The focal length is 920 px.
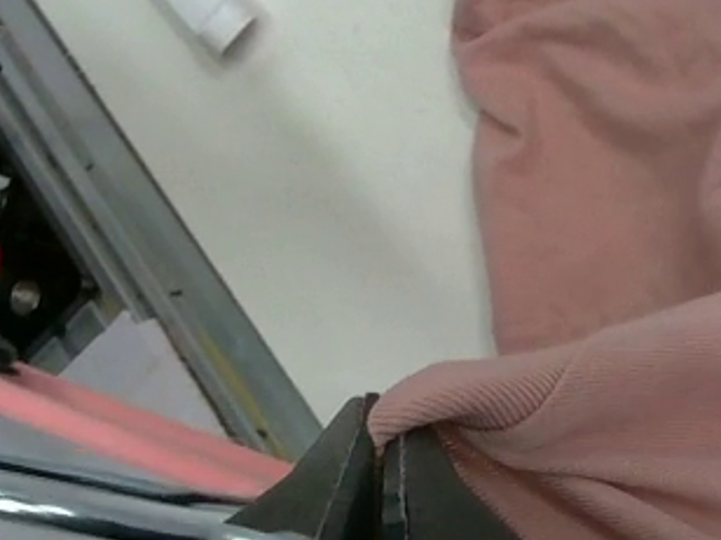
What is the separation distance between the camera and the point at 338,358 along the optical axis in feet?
1.443

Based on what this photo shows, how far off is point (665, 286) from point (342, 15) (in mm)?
218

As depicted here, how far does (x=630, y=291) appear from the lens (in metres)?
0.383

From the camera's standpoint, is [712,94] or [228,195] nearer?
[712,94]

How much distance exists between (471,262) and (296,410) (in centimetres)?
11.2

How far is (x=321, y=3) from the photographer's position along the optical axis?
484mm

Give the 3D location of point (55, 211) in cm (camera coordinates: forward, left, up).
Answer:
(53.0, 17.1, 3.2)

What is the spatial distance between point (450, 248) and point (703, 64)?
13.7 cm

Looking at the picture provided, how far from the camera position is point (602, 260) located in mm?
391

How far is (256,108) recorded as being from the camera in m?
0.488

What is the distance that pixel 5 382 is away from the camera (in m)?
0.195

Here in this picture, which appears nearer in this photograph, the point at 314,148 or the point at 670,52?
the point at 670,52

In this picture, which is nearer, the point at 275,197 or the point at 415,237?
the point at 415,237

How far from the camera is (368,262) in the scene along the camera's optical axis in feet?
1.454

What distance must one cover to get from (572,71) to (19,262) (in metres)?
0.320

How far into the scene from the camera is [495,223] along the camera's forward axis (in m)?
0.412

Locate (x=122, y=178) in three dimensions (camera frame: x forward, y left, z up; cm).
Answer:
(52.3, 13.1, 5.0)

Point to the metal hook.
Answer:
[26,482]
